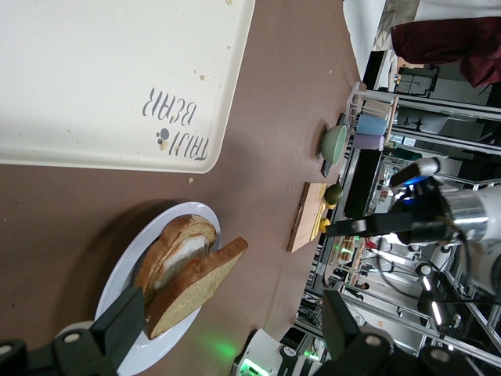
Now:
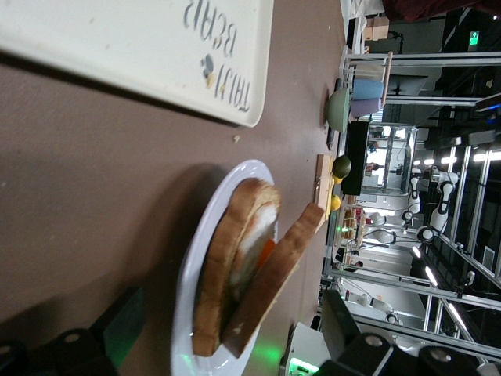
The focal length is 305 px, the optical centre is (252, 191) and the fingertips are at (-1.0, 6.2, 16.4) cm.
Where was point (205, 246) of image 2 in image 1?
[134, 259]
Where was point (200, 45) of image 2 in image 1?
[156, 124]
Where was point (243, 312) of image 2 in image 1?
[152, 308]
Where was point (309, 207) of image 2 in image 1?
[233, 242]
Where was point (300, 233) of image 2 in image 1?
[209, 262]
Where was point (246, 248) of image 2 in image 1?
[168, 265]
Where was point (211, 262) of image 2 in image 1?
[142, 270]
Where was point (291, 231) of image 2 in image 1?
[201, 259]
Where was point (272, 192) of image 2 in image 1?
[204, 226]
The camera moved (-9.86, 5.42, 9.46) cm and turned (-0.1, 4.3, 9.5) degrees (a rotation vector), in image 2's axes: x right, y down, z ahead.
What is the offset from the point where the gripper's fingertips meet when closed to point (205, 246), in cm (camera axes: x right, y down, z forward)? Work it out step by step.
Match in image 1: (134, 259)
Lens distortion: small
Without the rotation = (134, 259) rotated by (0.1, -4.3, -9.5) degrees = (120, 282)
Shift in x = 120 - 205 = -85 px
Pixels from centre = 120 - 252 = -132 px
Depth = (focal length · move right - pixels from centre · move ahead) / shift = (305 · (-9.86) - (-132) · 9.46) / (-85) = (-3007.3 - (-1248.72)) / (-85) = -1758.58 / (-85) = 20.7 cm
Right of the camera = (x - centre x) · depth / focal length = (205 - 252) · 20.7 / 305 = -3.2 cm
Down from the camera = (y - centre y) · depth / focal length = (246 - 191) · 20.7 / 305 = 3.7 cm
Offset = (right, down, depth) - fingertips = (-3.2, 3.7, 20.7) - (-1.0, 6.2, 16.4) = (-2.2, -2.5, 4.3) cm
Between the fingers? no
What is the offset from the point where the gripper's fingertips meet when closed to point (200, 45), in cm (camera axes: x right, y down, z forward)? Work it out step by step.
Match in image 1: (156, 124)
Lens distortion: small
Without the rotation = (156, 124) rotated by (0.1, -4.3, -9.5) degrees = (120, 141)
Shift in y = 141 - 45 = 96 px
Pixels from centre = 141 - 191 = -50 px
Depth = (focal length · move down - pixels from centre · move ahead) / shift = (305 · 5.42 - (-50) · 9.46) / 96 = (1653.1 - (-473)) / 96 = 2126.1 / 96 = 22.1 cm
Right of the camera ≈ -3.9 cm
Down from the camera ≈ -10.7 cm
Offset = (right, down, depth) - fingertips = (-3.9, -10.7, 22.1) - (-1.0, 6.2, 16.4) = (-2.9, -16.9, 5.7) cm
Between the fingers? no
